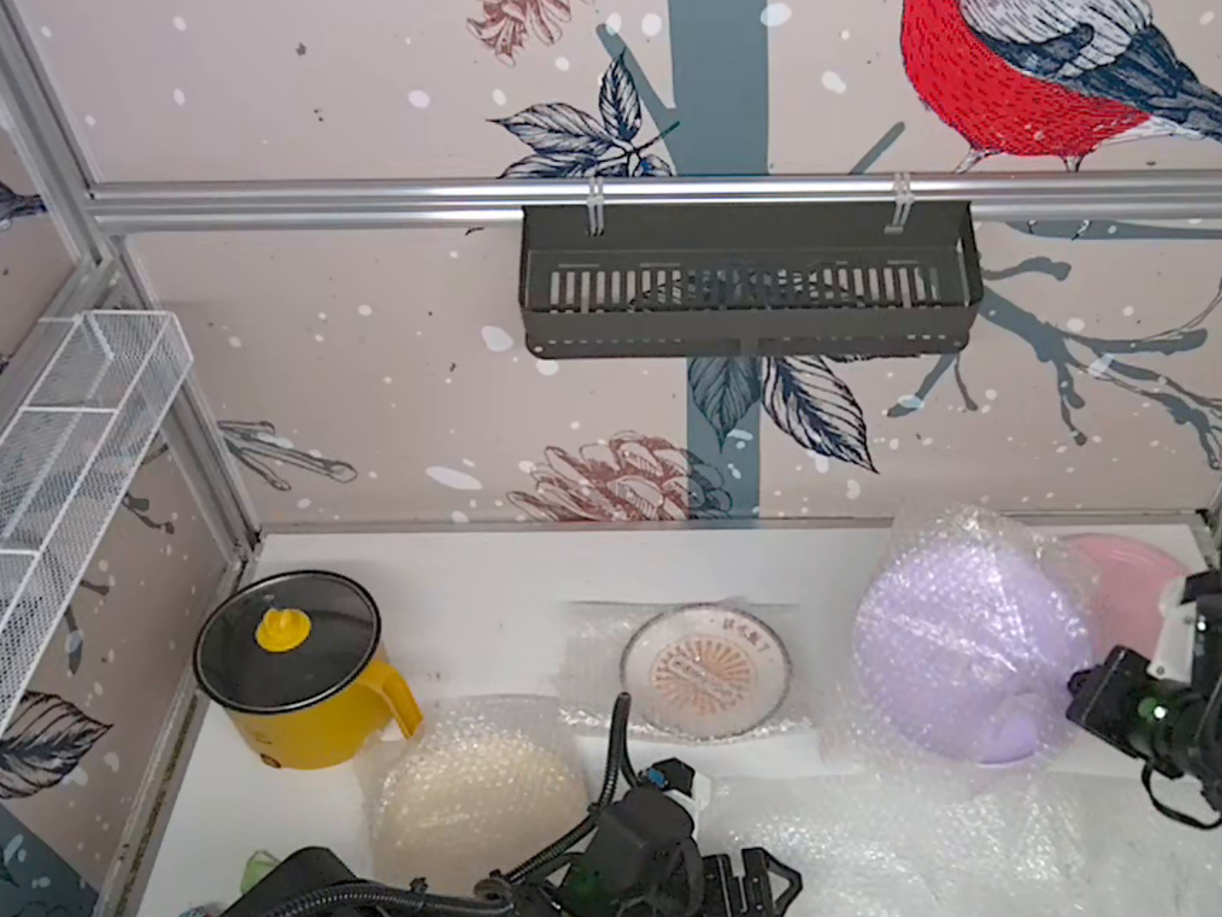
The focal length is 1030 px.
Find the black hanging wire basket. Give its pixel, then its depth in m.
(632, 284), 1.082 m
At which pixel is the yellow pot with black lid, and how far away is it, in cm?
(290, 656), 95.3 cm
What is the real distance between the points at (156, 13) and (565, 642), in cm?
65.2
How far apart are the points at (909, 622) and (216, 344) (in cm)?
76.9
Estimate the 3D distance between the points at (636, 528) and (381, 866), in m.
0.535
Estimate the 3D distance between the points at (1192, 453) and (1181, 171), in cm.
36.6
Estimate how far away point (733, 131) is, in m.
0.934
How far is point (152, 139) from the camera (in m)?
0.918
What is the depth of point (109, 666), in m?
1.013
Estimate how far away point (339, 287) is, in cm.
103.8
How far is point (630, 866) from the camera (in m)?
0.708
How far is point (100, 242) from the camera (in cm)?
96.0
